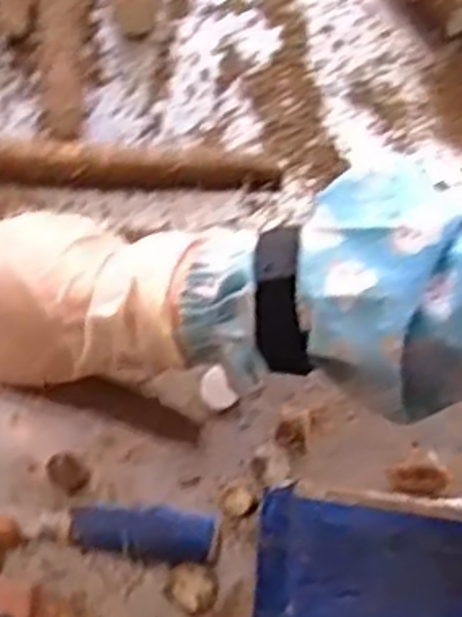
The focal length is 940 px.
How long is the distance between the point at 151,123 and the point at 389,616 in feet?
1.027

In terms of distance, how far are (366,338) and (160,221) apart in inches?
8.91

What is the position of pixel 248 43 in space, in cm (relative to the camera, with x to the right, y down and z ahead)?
(1.1, -16.2, 58.6)

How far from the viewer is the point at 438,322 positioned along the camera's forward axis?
35.8cm

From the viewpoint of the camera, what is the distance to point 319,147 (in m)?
0.565

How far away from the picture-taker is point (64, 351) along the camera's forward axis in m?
0.420

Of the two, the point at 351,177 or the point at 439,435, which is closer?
the point at 351,177

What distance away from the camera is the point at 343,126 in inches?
22.55

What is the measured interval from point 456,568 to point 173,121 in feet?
0.992

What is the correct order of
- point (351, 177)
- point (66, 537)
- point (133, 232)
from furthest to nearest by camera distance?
point (133, 232) → point (66, 537) → point (351, 177)

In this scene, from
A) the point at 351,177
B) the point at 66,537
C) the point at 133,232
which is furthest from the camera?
the point at 133,232

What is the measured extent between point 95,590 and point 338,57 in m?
0.343

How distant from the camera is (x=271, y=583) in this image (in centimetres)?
46.3

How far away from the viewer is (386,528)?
0.448m

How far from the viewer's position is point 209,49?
0.582 meters

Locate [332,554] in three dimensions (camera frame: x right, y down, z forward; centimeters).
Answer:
(4.8, 11.7, 44.5)

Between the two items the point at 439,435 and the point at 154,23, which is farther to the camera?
the point at 154,23

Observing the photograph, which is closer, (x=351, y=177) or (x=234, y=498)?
(x=351, y=177)

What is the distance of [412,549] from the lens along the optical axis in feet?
1.465

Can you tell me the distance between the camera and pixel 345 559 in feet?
1.458

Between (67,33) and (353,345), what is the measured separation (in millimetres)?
305

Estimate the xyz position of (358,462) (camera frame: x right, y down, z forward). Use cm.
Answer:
(7.2, 8.7, 52.7)

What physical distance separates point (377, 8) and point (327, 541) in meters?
0.333
